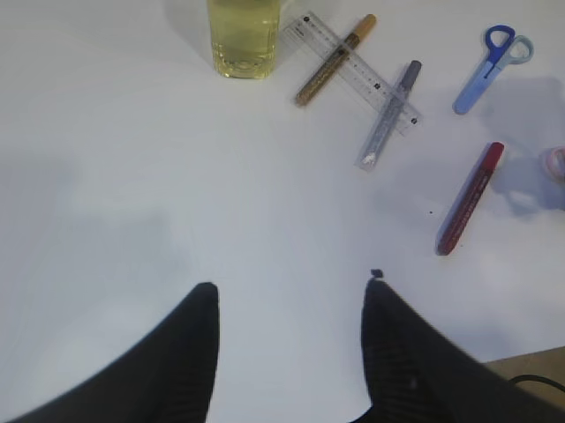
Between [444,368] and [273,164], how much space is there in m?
0.342

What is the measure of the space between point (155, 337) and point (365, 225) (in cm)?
33.3

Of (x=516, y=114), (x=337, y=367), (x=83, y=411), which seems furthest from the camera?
(x=516, y=114)

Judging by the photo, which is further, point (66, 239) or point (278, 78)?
point (278, 78)

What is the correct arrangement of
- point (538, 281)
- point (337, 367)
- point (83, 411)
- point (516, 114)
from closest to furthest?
point (83, 411), point (337, 367), point (538, 281), point (516, 114)

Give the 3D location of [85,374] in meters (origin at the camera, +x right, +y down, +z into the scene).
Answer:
(-0.158, 0.141, 0.349)

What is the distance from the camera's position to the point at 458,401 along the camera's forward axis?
0.218 ft

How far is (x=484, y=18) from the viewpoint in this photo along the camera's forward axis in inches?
18.86

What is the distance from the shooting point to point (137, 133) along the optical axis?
1.337ft

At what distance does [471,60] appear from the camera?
1.521 ft

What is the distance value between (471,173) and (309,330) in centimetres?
22.1

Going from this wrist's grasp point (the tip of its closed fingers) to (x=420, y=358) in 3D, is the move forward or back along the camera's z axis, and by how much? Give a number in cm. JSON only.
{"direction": "back", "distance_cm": 4.0}

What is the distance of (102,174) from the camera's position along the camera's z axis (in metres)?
0.394

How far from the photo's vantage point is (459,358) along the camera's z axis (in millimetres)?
80

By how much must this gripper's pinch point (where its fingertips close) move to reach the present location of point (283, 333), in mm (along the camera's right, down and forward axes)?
(-2, 85, 251)

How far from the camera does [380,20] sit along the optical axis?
0.466m

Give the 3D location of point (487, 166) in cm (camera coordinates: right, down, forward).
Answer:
(19.7, -2.9, 42.1)

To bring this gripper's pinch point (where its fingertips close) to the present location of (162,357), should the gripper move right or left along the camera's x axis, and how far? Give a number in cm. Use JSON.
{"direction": "left", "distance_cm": 2.4}

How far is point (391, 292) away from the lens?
111mm

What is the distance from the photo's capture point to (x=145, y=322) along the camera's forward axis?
0.364 metres

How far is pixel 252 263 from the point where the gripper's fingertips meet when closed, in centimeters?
26.8

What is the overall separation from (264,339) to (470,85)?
326 millimetres

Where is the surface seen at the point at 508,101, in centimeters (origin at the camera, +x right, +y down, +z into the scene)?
(23.3, -9.9, 45.4)

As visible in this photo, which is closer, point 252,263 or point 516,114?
point 252,263

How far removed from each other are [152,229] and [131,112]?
116 millimetres

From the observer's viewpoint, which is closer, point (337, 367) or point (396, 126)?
point (337, 367)

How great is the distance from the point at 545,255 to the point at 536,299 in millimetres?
44
